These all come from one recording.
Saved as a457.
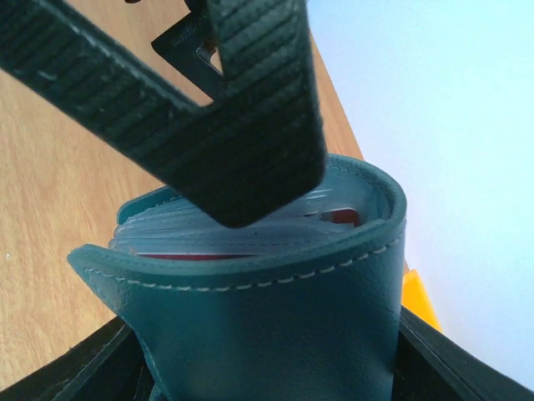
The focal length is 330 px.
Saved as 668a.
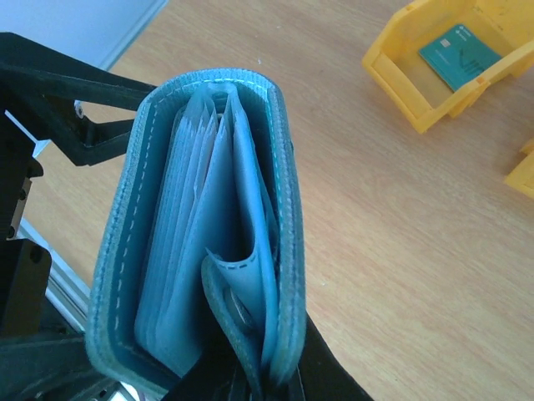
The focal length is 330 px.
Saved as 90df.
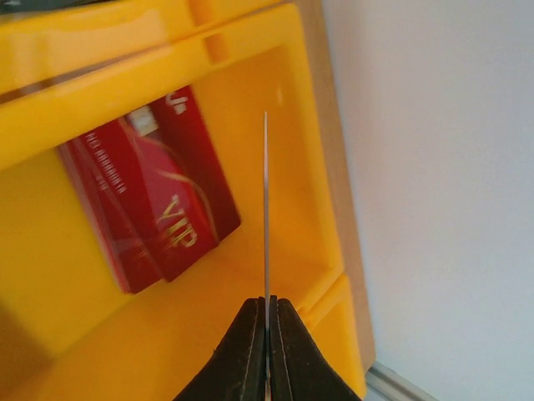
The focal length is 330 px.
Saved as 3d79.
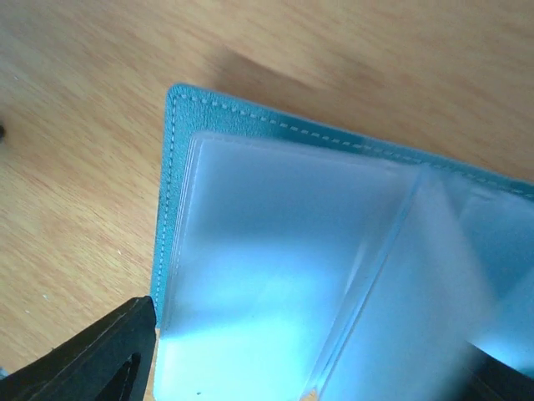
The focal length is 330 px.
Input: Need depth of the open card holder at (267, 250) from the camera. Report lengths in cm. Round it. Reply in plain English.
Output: Looking through the camera, the open card holder at (267, 250) is about 10 cm away.
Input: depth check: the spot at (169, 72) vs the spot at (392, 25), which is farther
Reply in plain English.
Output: Between the spot at (169, 72) and the spot at (392, 25), the more distant from the lens is the spot at (169, 72).
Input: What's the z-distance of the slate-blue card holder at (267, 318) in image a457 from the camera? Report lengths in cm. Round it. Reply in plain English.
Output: The slate-blue card holder at (267, 318) in image a457 sits 5 cm from the camera.
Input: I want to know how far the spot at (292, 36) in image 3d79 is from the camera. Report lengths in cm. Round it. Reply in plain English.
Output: The spot at (292, 36) in image 3d79 lies at roughly 10 cm from the camera.
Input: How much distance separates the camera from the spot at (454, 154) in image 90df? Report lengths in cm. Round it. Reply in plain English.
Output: The z-distance from the camera to the spot at (454, 154) in image 90df is 21 cm.
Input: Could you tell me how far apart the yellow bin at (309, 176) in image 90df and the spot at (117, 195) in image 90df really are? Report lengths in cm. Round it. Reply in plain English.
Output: The yellow bin at (309, 176) in image 90df and the spot at (117, 195) in image 90df sit about 8 cm from each other.
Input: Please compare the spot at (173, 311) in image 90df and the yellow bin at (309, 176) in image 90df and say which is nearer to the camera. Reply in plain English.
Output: Out of the spot at (173, 311) in image 90df and the yellow bin at (309, 176) in image 90df, closest to the camera is the yellow bin at (309, 176) in image 90df.
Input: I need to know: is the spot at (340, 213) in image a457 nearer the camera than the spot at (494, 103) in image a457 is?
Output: Yep.
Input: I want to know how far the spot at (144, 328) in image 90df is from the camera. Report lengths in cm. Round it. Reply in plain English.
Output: The z-distance from the camera to the spot at (144, 328) in image 90df is 15 cm.
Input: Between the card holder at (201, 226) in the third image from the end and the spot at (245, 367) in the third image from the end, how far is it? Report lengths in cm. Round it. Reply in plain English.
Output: In the real scene, the spot at (245, 367) in the third image from the end and the card holder at (201, 226) in the third image from the end are separated by 3 cm, point to point.
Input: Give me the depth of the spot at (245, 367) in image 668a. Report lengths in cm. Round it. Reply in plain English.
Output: The distance from the camera to the spot at (245, 367) in image 668a comes out to 6 cm.
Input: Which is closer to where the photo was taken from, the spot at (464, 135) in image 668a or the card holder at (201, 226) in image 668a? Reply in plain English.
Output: Looking at the spot at (464, 135) in image 668a and the card holder at (201, 226) in image 668a, the camera sits closer to the card holder at (201, 226) in image 668a.
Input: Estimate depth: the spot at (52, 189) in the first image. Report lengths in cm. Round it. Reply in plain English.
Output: Along the camera's viewing axis, the spot at (52, 189) in the first image is 32 cm out.
